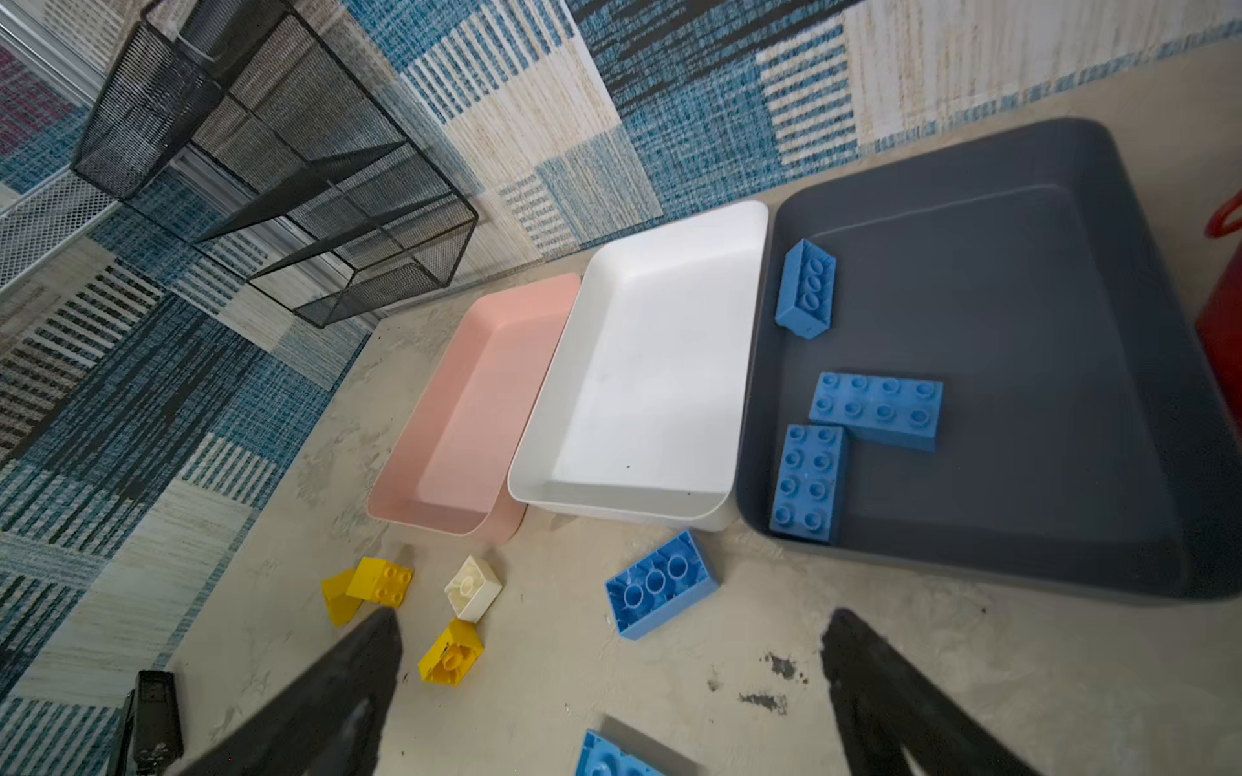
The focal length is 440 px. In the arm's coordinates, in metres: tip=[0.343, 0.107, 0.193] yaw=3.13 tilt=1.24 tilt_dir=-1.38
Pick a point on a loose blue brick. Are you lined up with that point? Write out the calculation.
Loose blue brick: pixel (662, 584)
Spot straight below the gripper: (799, 719)
Error right in the picture ≈ -0.062 m
Error up in the picture ≈ 0.066 m
Picture right, in the arm's axes = (cos(yaw), sin(yaw)) = (cos(3.13), sin(3.13)) = (-1.000, 0.012)
Picture up, in the arm's axes = (-sin(yaw), cos(yaw)) = (-0.012, -1.000)
Move = error right × picture right + error up × picture up = -0.062 × (-1.000, 0.012) + 0.066 × (-0.012, -1.000) = (0.061, -0.067) m
New position = tip + move = (0.343, 0.107) + (0.061, -0.067) = (0.404, 0.040) m
Distance to move = √(0.061² + (-0.067)²) = 0.091 m
Lined up (within 0.02 m)? 0.091 ≥ 0.02, so no
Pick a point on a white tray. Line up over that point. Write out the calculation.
White tray: pixel (645, 376)
Spot straight below the gripper: (799, 719)
Error right in the picture ≈ -0.064 m
Error up in the picture ≈ 0.235 m
Picture right, in the arm's axes = (cos(yaw), sin(yaw)) = (cos(3.13), sin(3.13)) = (-1.000, 0.012)
Picture up, in the arm's axes = (-sin(yaw), cos(yaw)) = (-0.012, -1.000)
Move = error right × picture right + error up × picture up = -0.064 × (-1.000, 0.012) + 0.235 × (-0.012, -1.000) = (0.061, -0.236) m
New position = tip + move = (0.343, 0.107) + (0.061, -0.236) = (0.404, -0.129) m
Distance to move = √(0.061² + (-0.236)²) = 0.244 m
Already lined up (within 0.02 m)? 0.244 ≥ 0.02, so no
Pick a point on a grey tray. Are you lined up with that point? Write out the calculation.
Grey tray: pixel (1008, 322)
Spot straight below the gripper: (799, 719)
Error right in the picture ≈ 0.171 m
Error up in the picture ≈ 0.168 m
Picture right, in the arm's axes = (cos(yaw), sin(yaw)) = (cos(3.13), sin(3.13)) = (-1.000, 0.012)
Picture up, in the arm's axes = (-sin(yaw), cos(yaw)) = (-0.012, -1.000)
Move = error right × picture right + error up × picture up = 0.171 × (-1.000, 0.012) + 0.168 × (-0.012, -1.000) = (-0.173, -0.166) m
New position = tip + move = (0.343, 0.107) + (-0.173, -0.166) = (0.170, -0.059) m
Distance to move = √((-0.173)² + (-0.166)²) = 0.240 m
Lined up (within 0.02 m)? 0.240 ≥ 0.02, so no
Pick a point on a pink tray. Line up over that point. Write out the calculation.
Pink tray: pixel (471, 403)
Spot straight below the gripper: (799, 719)
Error right in the picture ≈ -0.285 m
Error up in the picture ≈ 0.296 m
Picture right, in the arm's axes = (cos(yaw), sin(yaw)) = (cos(3.13), sin(3.13)) = (-1.000, 0.012)
Picture up, in the arm's axes = (-sin(yaw), cos(yaw)) = (-0.012, -1.000)
Move = error right × picture right + error up × picture up = -0.285 × (-1.000, 0.012) + 0.296 × (-0.012, -1.000) = (0.281, -0.299) m
New position = tip + move = (0.343, 0.107) + (0.281, -0.299) = (0.624, -0.192) m
Distance to move = √(0.281² + (-0.299)²) = 0.410 m
Already lined up (within 0.02 m)? 0.410 ≥ 0.02, so no
